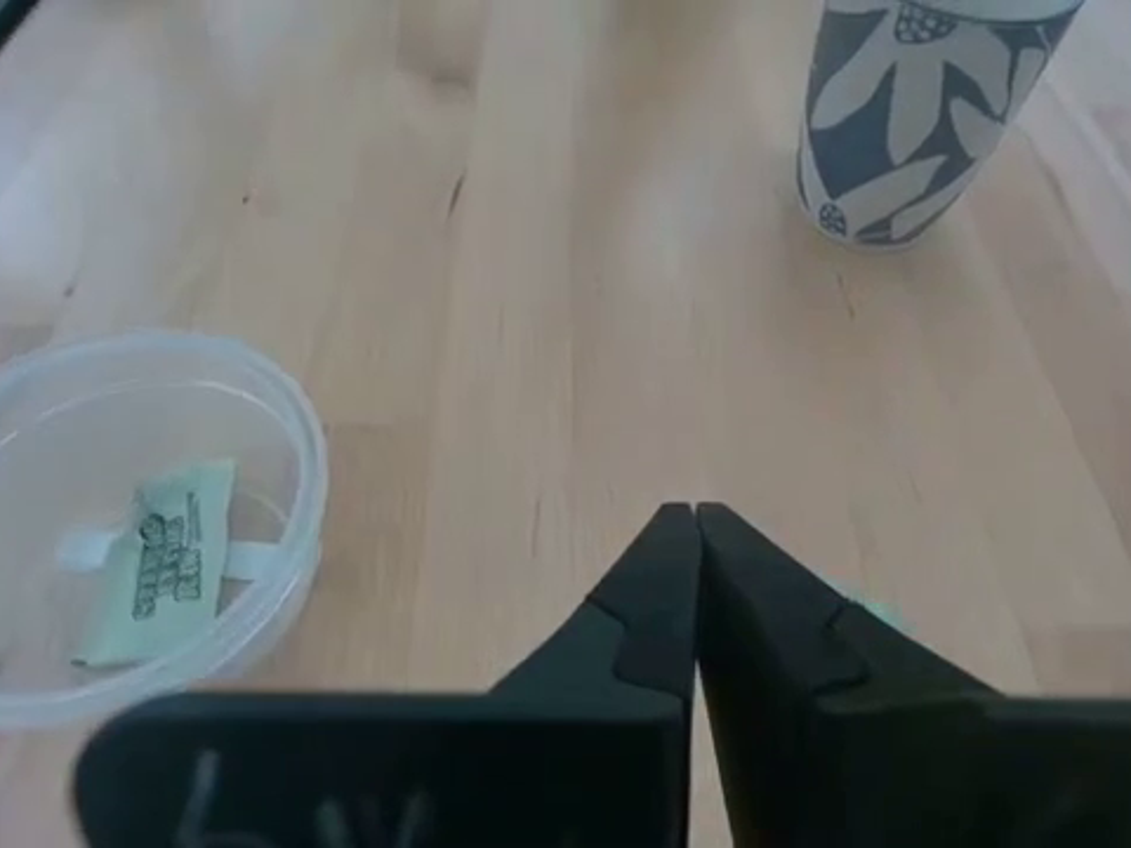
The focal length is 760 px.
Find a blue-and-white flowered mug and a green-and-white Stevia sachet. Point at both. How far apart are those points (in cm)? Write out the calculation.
Blue-and-white flowered mug: at (927, 62), depth: about 25.6 cm
Green-and-white Stevia sachet: at (166, 557), depth: about 21.9 cm
Difference across the image: about 28.6 cm
Depth difference = 25.6 - 21.9 = 3.7 cm
Total distance = sqrt(difference across the image^2 + depth difference^2) = sqrt(28.6^2 + 3.7^2) = 28.8 cm
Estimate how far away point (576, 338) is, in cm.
29.2
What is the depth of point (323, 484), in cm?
19.0
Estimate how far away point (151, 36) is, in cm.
39.0
